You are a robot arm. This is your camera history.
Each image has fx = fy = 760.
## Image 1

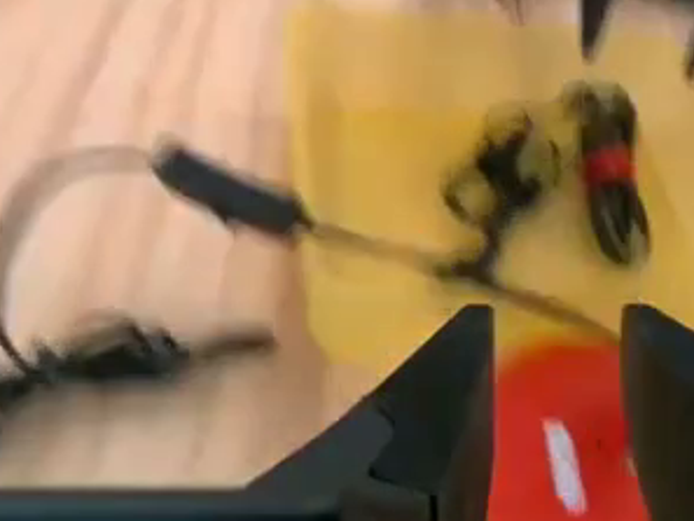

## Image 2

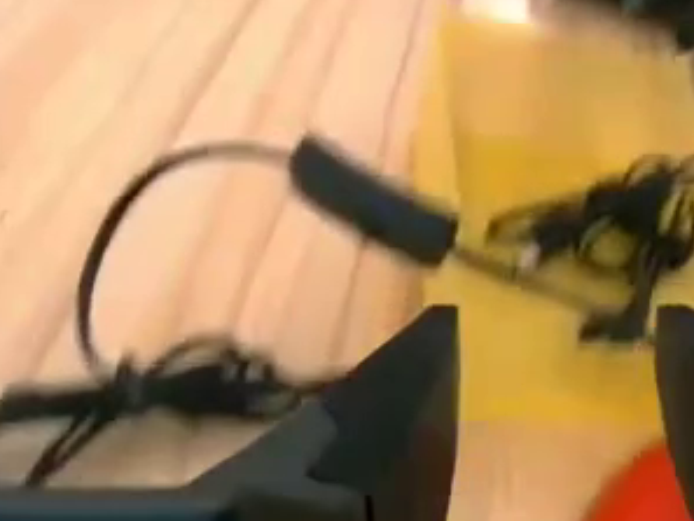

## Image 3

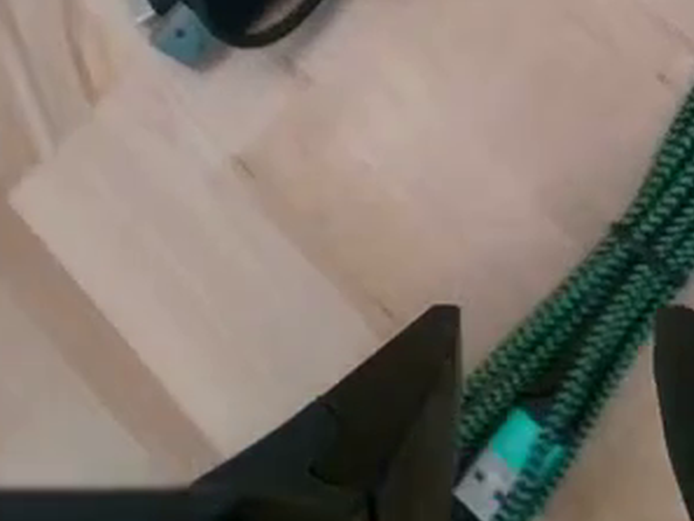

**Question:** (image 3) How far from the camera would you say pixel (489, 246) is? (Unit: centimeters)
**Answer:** 17.0 cm

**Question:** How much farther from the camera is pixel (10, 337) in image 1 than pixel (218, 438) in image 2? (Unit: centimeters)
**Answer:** 7.0 cm

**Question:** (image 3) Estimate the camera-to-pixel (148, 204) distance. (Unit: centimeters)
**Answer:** 19.5 cm

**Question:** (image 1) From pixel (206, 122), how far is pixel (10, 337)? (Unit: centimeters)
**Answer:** 15.1 cm

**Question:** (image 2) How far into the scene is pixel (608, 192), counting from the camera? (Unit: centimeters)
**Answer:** 37.0 cm

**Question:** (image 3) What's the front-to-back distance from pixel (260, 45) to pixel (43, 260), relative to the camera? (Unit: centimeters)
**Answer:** 2.7 cm

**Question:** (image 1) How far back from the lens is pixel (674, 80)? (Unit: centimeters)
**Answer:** 53.3 cm

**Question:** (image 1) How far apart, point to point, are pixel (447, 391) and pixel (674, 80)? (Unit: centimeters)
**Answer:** 53.4 cm

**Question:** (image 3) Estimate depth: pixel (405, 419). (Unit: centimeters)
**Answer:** 7.2 cm

